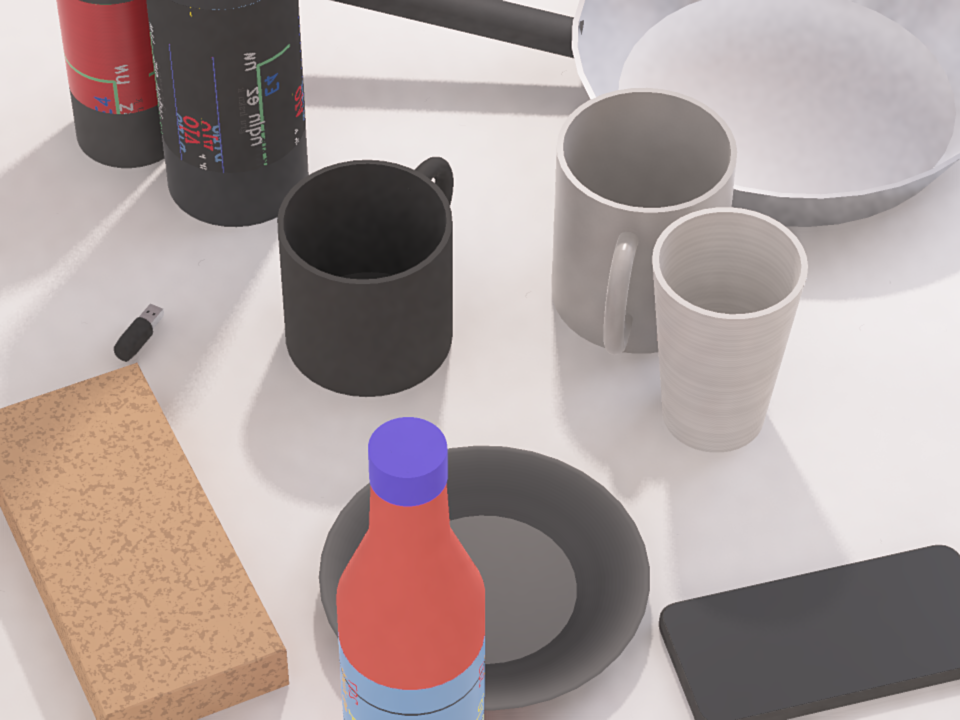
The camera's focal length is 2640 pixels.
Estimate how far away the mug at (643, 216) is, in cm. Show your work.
True span ≈ 13.3 cm
Edge pixels: (638, 353), (649, 88)
Apparent span = √((649 − 638)² + (353 − 88)²) = 265 px
Depth = focal length × true span ÷ apparent span = 2640 × 13.3 ÷ 265 = 132.5 cm
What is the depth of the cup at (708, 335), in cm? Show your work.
True span ≈ 12.1 cm
Edge pixels: (678, 439), (745, 210)
Apparent span = √((745 − 678)² + (439 − 210)²) = 239 px
Depth = focal length × true span ÷ apparent span = 2640 × 12.1 ÷ 239 = 133.7 cm
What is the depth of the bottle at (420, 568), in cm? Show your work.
True span ≈ 5.2 cm
Edge pixels: (345, 568), (476, 568)
Apparent span = 476 − 345 = 131 px
Depth = focal length × true span ÷ apparent span = 2640 × 5.2 ÷ 131 = 104.8 cm
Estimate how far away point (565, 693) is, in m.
1.180
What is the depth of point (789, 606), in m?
1.222
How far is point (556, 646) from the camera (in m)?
1.208
